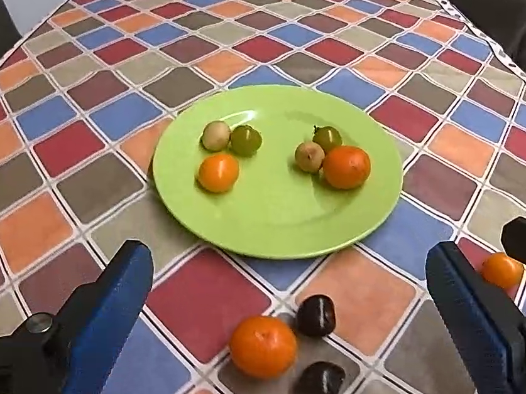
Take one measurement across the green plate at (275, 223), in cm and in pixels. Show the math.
True span: about 21.8 cm
Edges: (151, 172), (403, 172)
Span in pixels = 403 - 151 = 252 px
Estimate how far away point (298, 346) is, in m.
0.23
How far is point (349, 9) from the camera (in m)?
0.71
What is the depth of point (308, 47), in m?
0.56
